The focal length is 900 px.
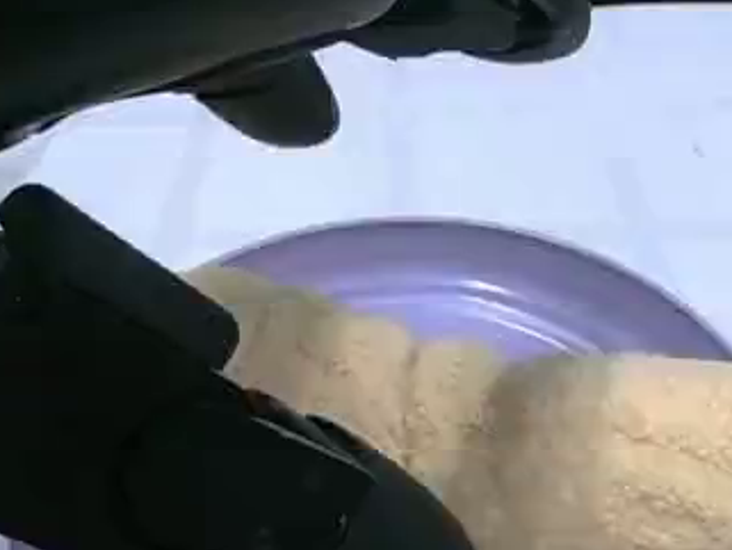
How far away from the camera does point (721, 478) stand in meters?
0.174

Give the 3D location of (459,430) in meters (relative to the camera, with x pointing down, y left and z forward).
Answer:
(0.034, -0.021, 0.198)

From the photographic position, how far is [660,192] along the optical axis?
357mm

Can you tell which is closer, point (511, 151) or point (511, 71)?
point (511, 151)

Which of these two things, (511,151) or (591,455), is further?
(511,151)

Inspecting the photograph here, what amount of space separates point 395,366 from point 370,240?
0.105 metres

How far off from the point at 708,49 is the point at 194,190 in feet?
0.897

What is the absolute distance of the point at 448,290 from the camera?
30.4cm

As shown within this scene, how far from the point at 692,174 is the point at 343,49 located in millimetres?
197

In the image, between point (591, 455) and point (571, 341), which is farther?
point (571, 341)

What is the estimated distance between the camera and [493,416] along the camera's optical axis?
0.195 m

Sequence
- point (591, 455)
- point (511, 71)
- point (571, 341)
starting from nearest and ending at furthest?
point (591, 455)
point (571, 341)
point (511, 71)

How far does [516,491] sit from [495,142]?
0.765 ft

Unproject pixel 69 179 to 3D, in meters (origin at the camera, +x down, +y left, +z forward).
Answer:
(-0.041, 0.124, 0.383)

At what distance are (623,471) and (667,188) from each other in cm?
21.1

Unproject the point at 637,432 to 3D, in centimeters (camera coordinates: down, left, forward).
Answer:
(3.2, -5.4, 17.9)

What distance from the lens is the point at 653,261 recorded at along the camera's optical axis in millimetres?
324

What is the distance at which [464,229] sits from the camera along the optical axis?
1.003 feet

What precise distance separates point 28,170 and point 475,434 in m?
0.269

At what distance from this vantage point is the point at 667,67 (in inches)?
17.31

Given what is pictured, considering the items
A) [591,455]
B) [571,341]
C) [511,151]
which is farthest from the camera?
[511,151]

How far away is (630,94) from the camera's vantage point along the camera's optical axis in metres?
0.421

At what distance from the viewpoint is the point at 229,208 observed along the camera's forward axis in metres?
0.362
